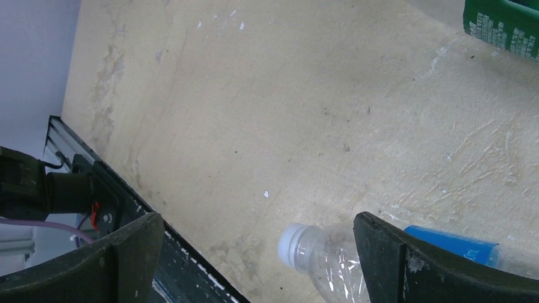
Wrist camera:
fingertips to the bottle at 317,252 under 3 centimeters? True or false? False
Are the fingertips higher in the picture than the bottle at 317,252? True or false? True
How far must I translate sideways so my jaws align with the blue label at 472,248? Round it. Right 10 centimeters
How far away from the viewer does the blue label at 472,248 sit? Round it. Roughly 14 centimeters
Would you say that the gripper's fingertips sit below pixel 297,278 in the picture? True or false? False
